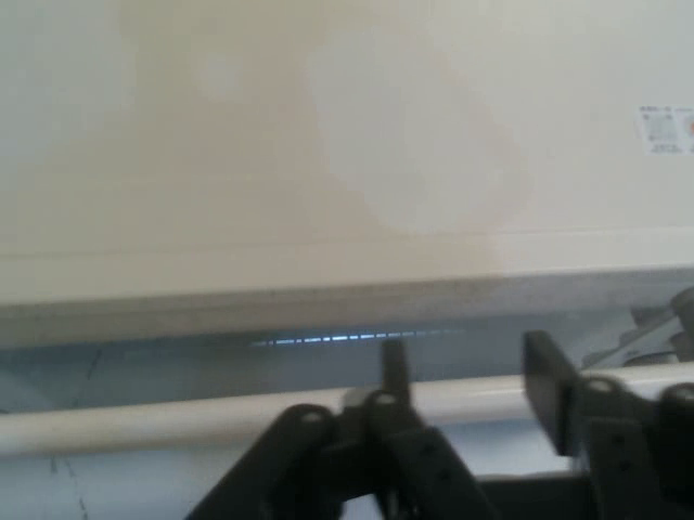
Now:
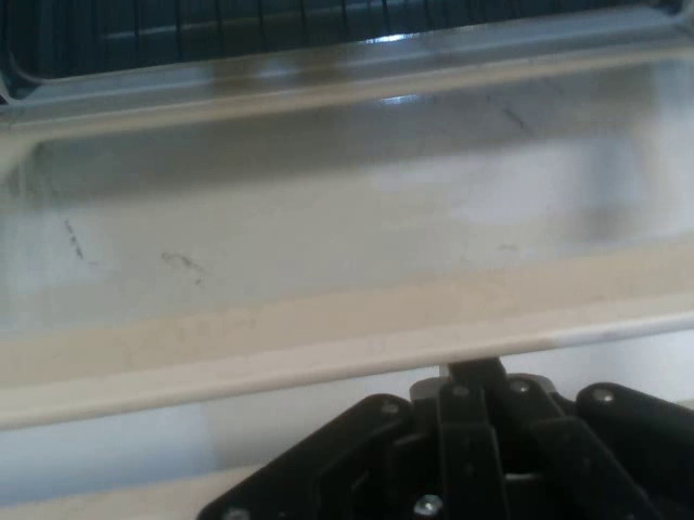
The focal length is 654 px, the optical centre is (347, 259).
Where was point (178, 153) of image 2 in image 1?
[169, 453]
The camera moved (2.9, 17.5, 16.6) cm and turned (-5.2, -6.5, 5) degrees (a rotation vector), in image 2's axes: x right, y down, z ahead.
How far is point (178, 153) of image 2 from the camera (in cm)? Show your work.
Match in image 1: (169, 453)
Lens distortion: small
Corrected for the turn = (169, 453) rotated by (5.2, 6.5, -5) degrees = (264, 397)
Shift in y = 397 − 153 = 244 px
Pixels from centre = 397 − 259 = 138 px
Depth = (focal length × move down − pixels from centre × move ahead) ÷ shift = (654 × 17.5 − 138 × 16.6) ÷ 244 = (11445 − 2290.8) ÷ 244 = 9154.2 ÷ 244 = 37.5 cm
